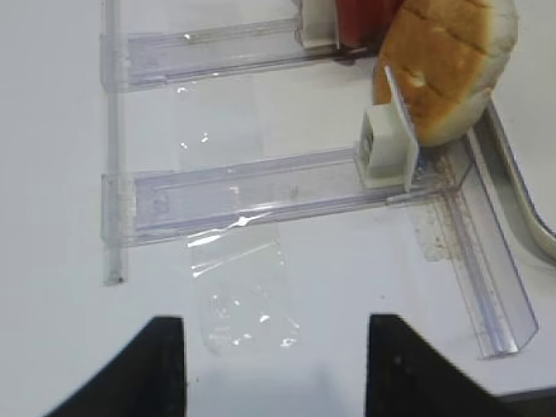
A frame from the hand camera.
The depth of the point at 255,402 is twenty-six centimetres.
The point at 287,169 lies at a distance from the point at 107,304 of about eleven centimetres.
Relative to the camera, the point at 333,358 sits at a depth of twenty-seven centimetres.
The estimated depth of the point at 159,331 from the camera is eleven centimetres.
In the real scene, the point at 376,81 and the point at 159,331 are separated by twenty-six centimetres, point to point.
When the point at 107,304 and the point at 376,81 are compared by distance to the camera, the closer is the point at 107,304.
